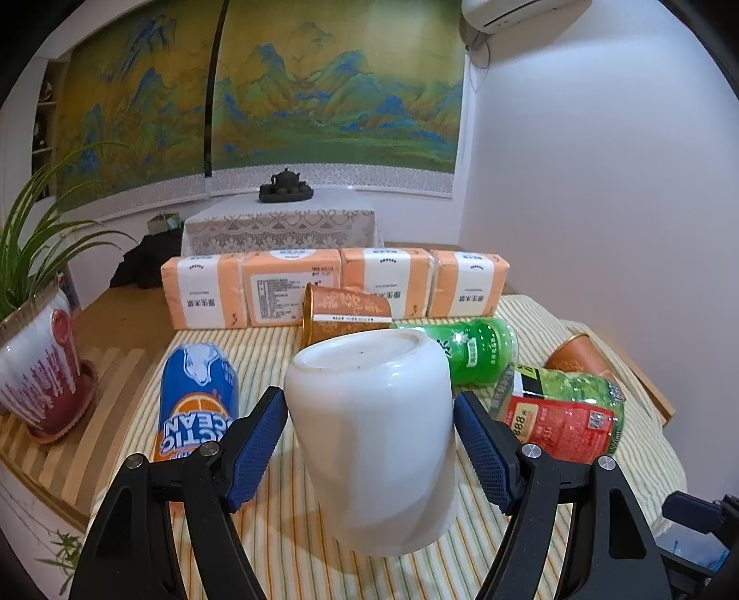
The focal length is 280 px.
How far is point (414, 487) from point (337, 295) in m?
0.214

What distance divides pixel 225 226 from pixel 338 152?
0.887 meters

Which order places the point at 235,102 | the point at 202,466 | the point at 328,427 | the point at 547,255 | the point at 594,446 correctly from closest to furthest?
the point at 202,466 < the point at 328,427 < the point at 594,446 < the point at 547,255 < the point at 235,102

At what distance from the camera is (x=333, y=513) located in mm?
101

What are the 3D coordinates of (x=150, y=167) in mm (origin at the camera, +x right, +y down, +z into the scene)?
(-1354, -904, 1171)

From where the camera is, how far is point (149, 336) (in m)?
0.770

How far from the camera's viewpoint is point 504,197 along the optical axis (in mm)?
1287

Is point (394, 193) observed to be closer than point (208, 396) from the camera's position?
No

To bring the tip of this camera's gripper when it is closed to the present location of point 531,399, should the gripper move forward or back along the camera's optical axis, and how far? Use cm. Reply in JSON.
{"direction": "forward", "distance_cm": 2.7}

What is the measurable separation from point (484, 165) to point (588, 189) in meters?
0.785

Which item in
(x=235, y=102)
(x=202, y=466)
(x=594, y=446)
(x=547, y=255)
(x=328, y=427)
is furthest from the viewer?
(x=235, y=102)

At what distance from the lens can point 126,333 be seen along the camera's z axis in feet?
2.512

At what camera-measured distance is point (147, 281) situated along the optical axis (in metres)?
1.051

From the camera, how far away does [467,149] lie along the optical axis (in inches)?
59.44

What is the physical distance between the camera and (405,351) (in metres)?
0.110

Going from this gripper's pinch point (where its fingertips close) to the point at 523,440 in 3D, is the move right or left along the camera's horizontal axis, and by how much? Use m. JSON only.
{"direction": "right", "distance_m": 0.099}

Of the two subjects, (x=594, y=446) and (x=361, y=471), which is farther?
(x=594, y=446)

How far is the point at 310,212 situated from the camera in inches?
36.36

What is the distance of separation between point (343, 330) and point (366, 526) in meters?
0.197

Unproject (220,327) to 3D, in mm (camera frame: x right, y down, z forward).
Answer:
(-187, 16, 318)

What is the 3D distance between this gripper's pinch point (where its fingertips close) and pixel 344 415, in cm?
4.5

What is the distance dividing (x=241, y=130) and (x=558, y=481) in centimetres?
179.2

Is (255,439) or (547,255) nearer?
(255,439)

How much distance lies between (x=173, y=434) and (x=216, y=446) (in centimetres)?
8.8

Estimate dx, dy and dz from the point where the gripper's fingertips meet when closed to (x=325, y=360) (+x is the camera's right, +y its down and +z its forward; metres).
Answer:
(-0.017, -0.017, -0.022)

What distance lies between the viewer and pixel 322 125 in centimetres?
132.7

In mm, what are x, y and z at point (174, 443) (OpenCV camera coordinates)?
(-110, 72, 119)
